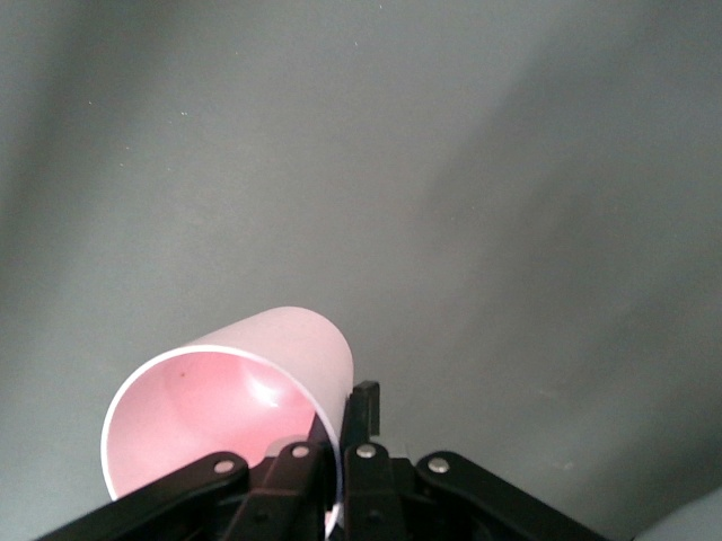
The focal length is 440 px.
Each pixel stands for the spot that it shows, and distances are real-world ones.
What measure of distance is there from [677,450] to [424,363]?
416 mm

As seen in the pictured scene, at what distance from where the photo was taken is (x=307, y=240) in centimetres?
54.1

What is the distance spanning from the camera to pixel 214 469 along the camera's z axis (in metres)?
0.110

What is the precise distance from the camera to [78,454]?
69.3cm

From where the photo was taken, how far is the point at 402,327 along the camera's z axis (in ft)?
1.916

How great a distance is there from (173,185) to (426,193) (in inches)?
11.89

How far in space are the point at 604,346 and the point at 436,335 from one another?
228mm

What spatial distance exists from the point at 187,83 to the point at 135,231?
0.634 ft

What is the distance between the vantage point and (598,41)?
0.446 m

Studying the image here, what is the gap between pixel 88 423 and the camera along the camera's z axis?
0.667 meters

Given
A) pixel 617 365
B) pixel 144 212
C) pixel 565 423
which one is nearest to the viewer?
pixel 144 212

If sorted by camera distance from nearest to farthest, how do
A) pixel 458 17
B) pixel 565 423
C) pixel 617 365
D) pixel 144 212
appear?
pixel 458 17
pixel 144 212
pixel 617 365
pixel 565 423

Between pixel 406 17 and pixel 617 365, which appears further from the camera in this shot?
pixel 617 365

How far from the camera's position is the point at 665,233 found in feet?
1.714

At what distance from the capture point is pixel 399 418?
644 mm

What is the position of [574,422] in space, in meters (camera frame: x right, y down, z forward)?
(0.309, 0.220, 0.636)

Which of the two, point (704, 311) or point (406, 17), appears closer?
point (406, 17)

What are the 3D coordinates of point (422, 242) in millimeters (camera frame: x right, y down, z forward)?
(72, -36, 537)

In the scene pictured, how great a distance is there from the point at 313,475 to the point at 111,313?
22.99 inches

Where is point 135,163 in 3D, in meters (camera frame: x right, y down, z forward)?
(-0.268, -0.128, 0.510)

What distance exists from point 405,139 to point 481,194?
0.360 ft

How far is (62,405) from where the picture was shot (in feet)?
2.148

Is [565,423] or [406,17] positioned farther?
[565,423]
